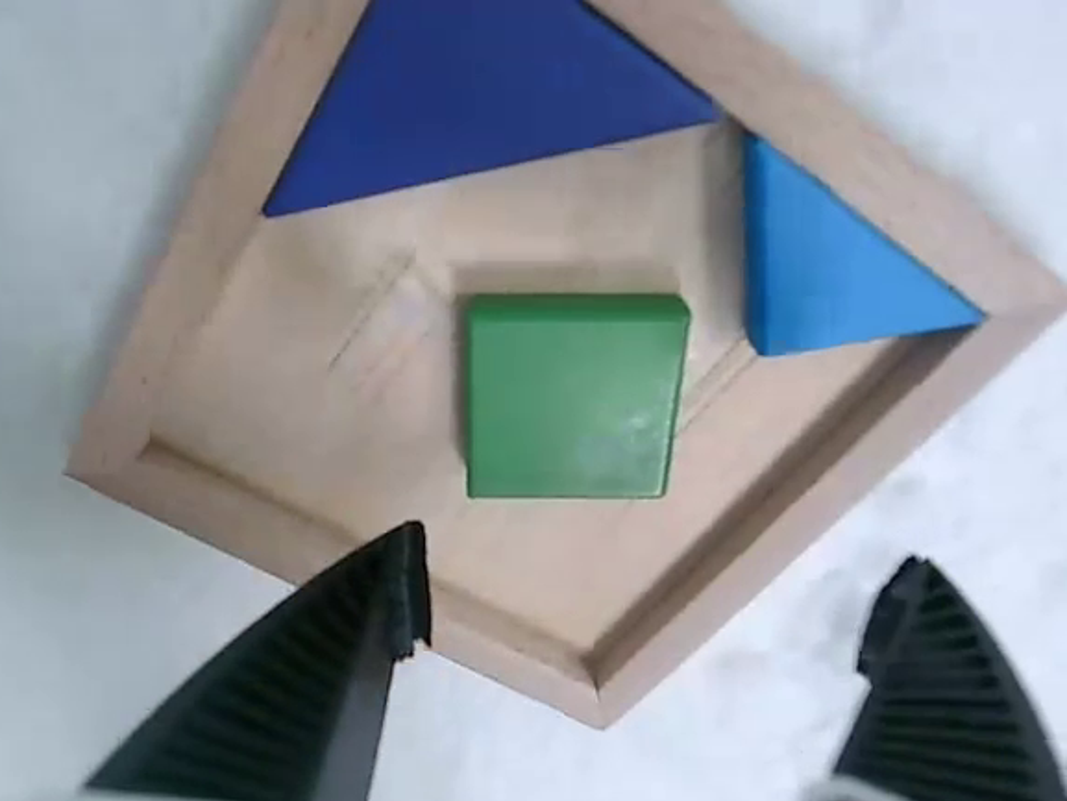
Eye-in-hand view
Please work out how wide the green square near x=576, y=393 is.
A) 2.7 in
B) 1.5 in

B)

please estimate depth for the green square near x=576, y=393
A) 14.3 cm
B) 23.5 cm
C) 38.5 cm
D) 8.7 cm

A)

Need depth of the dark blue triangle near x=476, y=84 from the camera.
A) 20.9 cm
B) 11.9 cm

B)

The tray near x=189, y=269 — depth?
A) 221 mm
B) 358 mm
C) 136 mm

C)

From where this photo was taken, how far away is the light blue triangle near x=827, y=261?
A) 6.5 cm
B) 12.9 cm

B)

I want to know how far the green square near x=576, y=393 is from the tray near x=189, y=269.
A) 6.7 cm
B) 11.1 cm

A)

